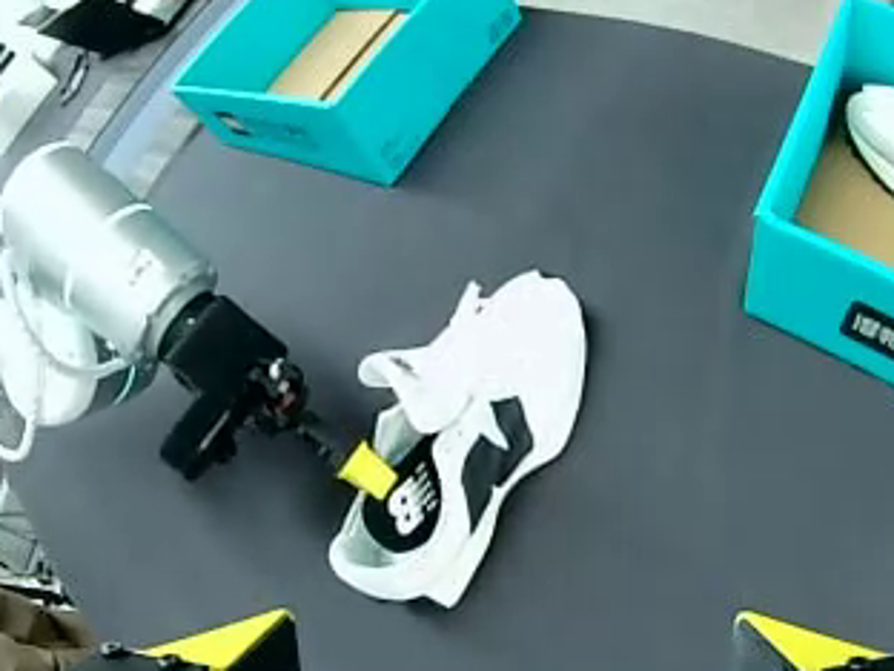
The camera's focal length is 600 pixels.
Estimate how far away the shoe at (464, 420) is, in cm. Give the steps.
True size ≈ 23.6 cm
Edge pixels: (433, 599), (485, 300)
Apparent size = sqrt((485 - 433)^2 + (599 - 300)^2) = 303 px
Depth = focal length * true size / apparent size = 600 * 23.6 / 303 = 46.7 cm
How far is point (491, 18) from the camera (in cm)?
62.1
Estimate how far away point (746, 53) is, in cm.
55.9
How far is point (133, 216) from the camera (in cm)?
34.7
